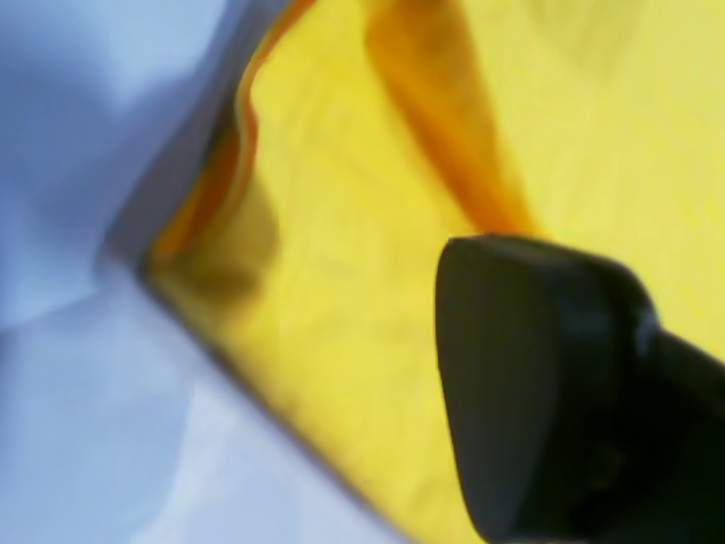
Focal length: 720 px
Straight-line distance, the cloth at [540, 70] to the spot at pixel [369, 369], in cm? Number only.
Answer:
14.9
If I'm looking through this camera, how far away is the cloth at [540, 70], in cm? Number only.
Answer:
27.6
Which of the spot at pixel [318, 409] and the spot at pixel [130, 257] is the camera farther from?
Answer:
spot at pixel [318, 409]
